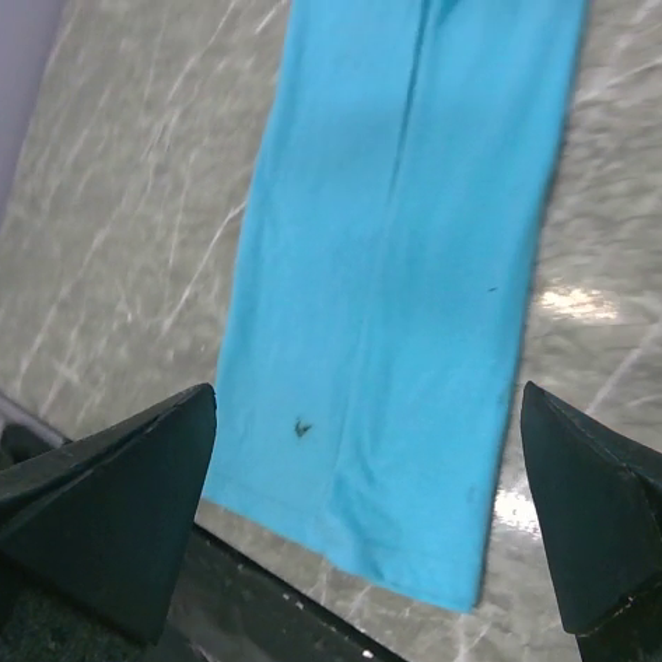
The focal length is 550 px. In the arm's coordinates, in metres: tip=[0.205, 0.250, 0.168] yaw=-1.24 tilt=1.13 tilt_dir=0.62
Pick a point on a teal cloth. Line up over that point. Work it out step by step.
Teal cloth: pixel (412, 140)
Going straight down, the gripper lands at: (537, 416)
Offset right in the image ≈ -0.068 m
Offset up in the image ≈ 0.170 m
Image right, in the arm's axes = (cos(yaw), sin(yaw)) = (cos(-1.24), sin(-1.24)) = (0.325, -0.946)
Image up, in the arm's axes = (-sin(yaw), cos(yaw)) = (0.946, 0.325)
Move = offset right * image right + offset up * image up = -0.068 * (0.325, -0.946) + 0.170 * (0.946, 0.325) = (0.139, 0.120) m
New position = tip + move = (0.205, 0.250) + (0.139, 0.120) = (0.344, 0.370) m
Length of the move = sqrt(0.139^2 + 0.120^2) = 0.184 m
Lined up already (within 0.02 m)? 0.184 >= 0.02, so no
